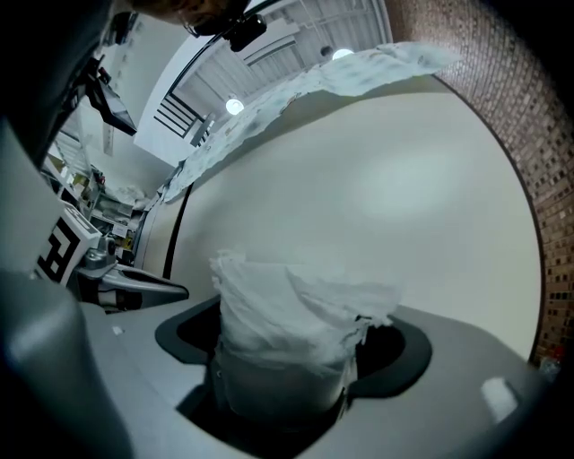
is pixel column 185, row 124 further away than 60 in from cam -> Yes
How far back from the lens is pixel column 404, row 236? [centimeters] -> Looks like 9.8 cm.
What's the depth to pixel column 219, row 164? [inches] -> Approximately 15.7 in.
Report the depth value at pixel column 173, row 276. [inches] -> Its depth is about 15.2 in.
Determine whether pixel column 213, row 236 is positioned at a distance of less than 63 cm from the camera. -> Yes
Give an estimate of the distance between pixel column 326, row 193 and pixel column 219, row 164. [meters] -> 0.405 m
